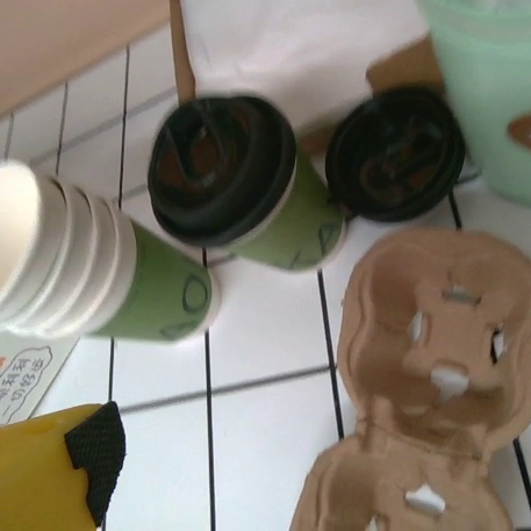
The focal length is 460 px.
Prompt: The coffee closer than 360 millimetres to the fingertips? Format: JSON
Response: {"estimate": true}

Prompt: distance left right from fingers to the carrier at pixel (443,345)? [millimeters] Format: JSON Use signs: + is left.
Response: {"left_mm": -61}

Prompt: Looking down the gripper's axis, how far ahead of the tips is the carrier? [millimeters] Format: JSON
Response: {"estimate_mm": 143}

